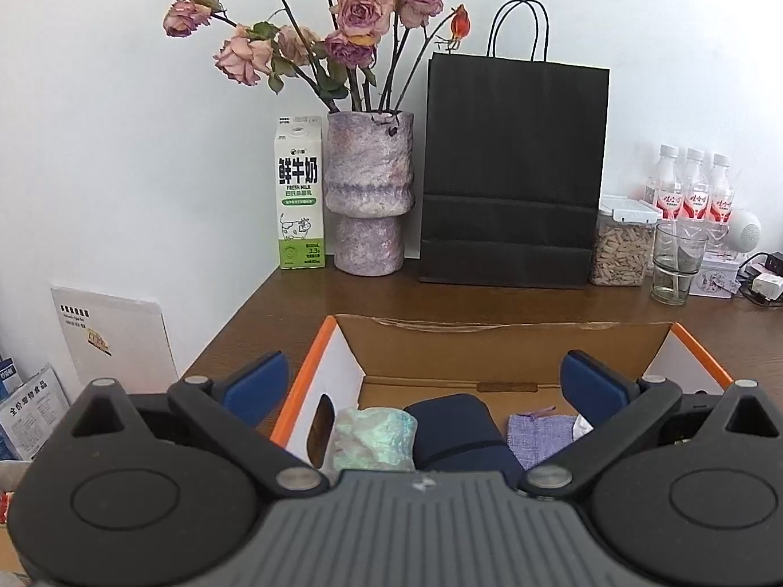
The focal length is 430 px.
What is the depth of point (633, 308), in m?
0.558
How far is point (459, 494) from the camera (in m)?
0.055
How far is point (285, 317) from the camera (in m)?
0.505
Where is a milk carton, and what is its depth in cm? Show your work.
Position in the image: (300, 163)
Endpoints: (297, 117), (302, 267)
Apparent span = √((302 − 297)² + (267 − 117)²) = 150 px
Real span ≈ 23.2 cm
Depth = focal length × real span ÷ apparent span = 430 × 23.2 ÷ 150 = 66.5 cm
